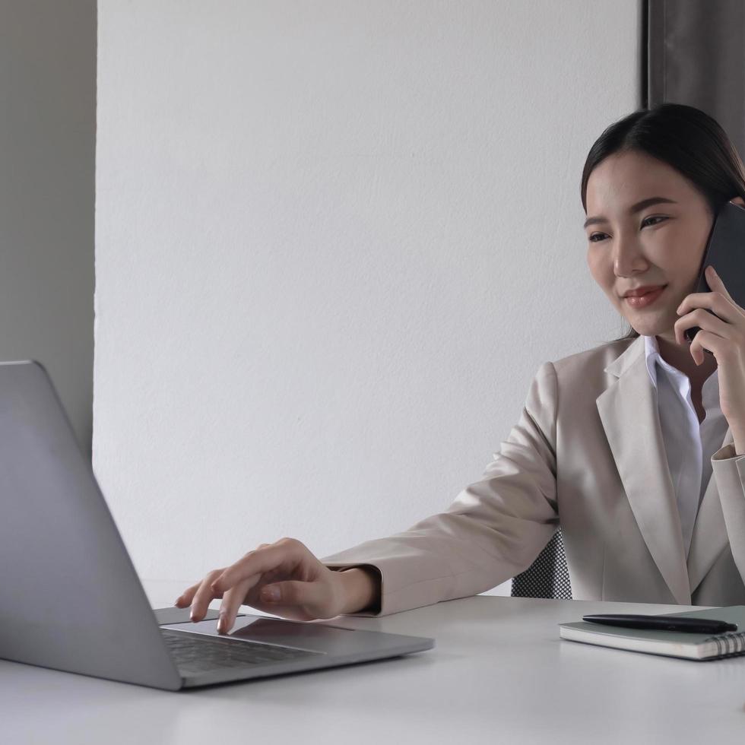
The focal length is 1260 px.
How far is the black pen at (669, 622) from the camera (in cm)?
91.9
